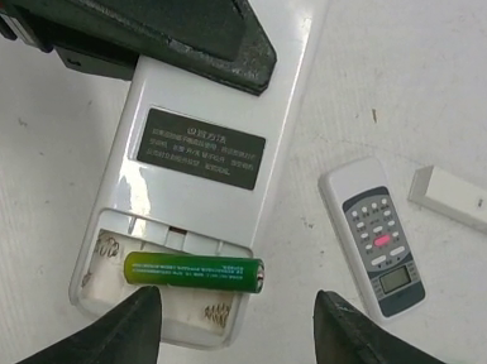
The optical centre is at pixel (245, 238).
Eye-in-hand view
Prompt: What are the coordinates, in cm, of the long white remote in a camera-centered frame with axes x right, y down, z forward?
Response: (8.9, -3.7, 40.1)

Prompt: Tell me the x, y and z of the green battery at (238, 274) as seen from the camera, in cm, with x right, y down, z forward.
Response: (-0.2, 1.1, 14.5)

